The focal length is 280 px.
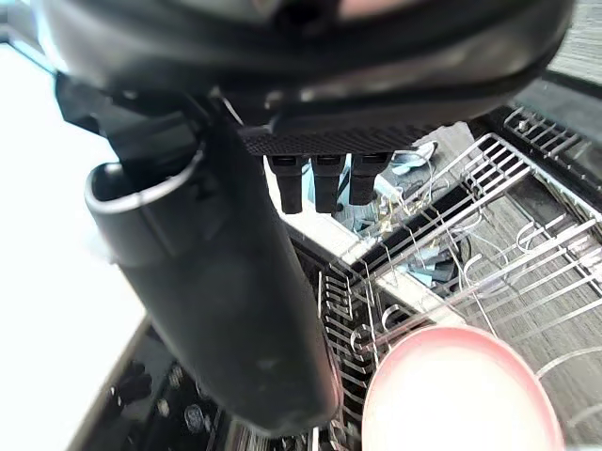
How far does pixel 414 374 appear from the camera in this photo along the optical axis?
1.060ft

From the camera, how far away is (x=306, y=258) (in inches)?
21.74

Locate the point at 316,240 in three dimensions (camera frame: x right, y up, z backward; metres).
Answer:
(0.027, -0.025, -0.606)

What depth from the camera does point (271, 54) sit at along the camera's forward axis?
0.141 ft

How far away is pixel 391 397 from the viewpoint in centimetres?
32.4

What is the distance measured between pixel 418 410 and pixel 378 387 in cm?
4.6

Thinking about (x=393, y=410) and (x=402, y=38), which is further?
(x=393, y=410)

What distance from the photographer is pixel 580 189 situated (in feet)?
0.779

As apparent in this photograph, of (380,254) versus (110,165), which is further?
(380,254)

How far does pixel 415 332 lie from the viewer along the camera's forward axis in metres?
0.317

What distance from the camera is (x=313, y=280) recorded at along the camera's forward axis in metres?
0.523

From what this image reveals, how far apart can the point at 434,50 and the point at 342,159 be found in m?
0.087

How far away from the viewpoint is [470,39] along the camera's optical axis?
0.042 metres

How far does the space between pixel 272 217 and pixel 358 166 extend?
0.081 metres

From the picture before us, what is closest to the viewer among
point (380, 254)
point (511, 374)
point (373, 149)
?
point (373, 149)

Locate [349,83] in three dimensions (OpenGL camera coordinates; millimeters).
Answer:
(8, 24, -47)

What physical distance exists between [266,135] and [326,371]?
0.069m

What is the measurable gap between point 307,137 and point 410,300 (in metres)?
0.635

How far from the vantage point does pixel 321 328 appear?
0.087 m

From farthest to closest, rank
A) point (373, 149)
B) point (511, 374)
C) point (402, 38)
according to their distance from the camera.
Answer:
point (511, 374)
point (373, 149)
point (402, 38)

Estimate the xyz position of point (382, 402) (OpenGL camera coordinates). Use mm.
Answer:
(91, -200, -324)

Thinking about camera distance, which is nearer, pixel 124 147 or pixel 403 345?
pixel 124 147

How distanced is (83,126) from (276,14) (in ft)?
0.121
